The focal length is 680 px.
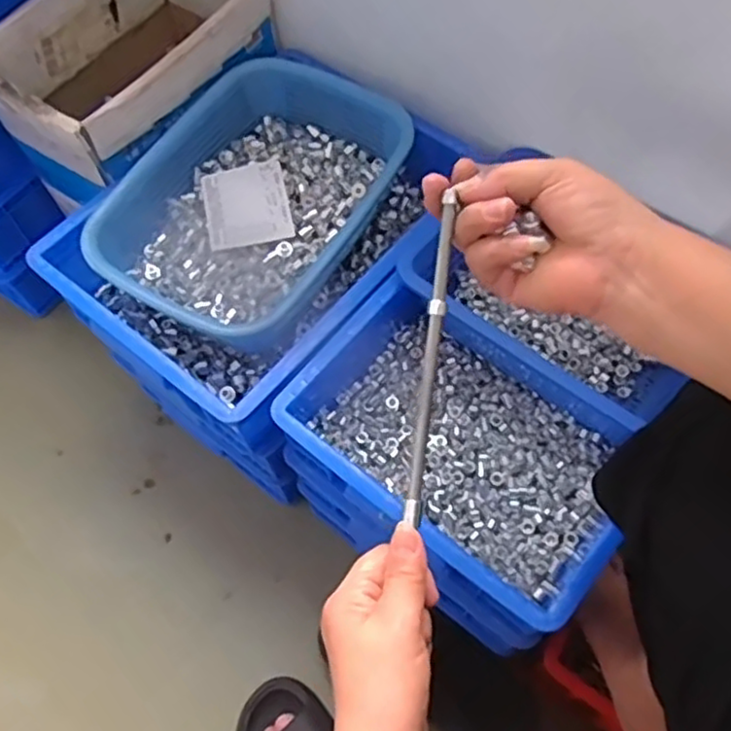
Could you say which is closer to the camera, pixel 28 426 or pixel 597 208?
pixel 597 208

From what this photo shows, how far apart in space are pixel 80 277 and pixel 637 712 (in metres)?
0.674

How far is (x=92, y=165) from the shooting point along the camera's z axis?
728mm

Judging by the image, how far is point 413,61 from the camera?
84.1 centimetres

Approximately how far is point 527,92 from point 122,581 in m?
0.747

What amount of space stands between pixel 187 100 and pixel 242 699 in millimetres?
671

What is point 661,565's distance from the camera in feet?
1.432

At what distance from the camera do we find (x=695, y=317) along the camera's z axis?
13.67 inches

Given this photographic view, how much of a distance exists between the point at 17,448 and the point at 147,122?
1.621 feet

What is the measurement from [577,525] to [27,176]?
79.6cm

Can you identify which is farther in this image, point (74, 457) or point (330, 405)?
point (74, 457)

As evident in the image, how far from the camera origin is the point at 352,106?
78.3 cm

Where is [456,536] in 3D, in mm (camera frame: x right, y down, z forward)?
(84, 158, 631)

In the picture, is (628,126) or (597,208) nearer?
(597,208)

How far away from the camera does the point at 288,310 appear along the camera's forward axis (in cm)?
68.5

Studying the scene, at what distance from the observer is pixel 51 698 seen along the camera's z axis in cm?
76.7

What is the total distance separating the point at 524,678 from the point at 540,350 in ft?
1.225

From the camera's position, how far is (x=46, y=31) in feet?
2.612

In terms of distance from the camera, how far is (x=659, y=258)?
1.152 feet

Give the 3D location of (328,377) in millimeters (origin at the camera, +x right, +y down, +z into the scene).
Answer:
(-39, 13, 710)

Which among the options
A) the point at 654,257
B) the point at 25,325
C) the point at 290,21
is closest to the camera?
the point at 654,257

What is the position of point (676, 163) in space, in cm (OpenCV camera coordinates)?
(31.1, -20.2, 68.2)

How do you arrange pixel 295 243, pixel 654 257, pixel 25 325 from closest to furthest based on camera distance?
1. pixel 654 257
2. pixel 295 243
3. pixel 25 325
